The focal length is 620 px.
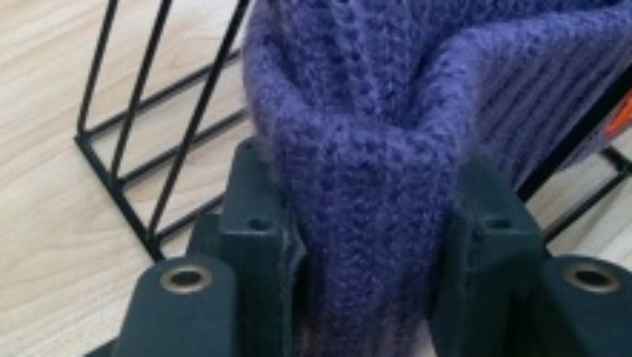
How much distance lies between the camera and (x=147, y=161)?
26.9 centimetres

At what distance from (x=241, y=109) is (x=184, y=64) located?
41 millimetres

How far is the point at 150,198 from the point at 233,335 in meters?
0.208

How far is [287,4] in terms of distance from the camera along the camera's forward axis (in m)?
0.073

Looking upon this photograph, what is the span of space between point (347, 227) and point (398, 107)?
16 mm

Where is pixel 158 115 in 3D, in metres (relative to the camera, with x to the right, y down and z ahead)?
(-0.072, -0.029, 0.281)

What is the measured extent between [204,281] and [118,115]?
22.3 cm

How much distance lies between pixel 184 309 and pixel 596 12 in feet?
0.228

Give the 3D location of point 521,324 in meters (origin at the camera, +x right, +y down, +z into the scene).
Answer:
(0.024, 0.017, 0.075)

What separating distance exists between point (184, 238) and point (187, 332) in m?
0.194

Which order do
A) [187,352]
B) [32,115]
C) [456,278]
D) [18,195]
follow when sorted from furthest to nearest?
[32,115] → [18,195] → [456,278] → [187,352]

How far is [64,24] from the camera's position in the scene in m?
0.306

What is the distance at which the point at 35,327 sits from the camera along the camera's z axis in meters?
0.232

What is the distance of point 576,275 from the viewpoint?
0.234 ft

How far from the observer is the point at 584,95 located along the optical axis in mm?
101

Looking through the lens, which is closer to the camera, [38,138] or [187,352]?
[187,352]

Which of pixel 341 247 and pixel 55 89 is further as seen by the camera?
pixel 55 89

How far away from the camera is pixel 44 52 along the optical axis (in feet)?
0.971

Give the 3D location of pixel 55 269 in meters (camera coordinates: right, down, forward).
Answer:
(-0.103, 0.036, 0.243)

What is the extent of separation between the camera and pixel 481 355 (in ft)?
0.259

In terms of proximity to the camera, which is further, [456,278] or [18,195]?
[18,195]

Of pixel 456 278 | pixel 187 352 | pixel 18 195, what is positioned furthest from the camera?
pixel 18 195

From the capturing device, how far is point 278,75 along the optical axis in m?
0.079
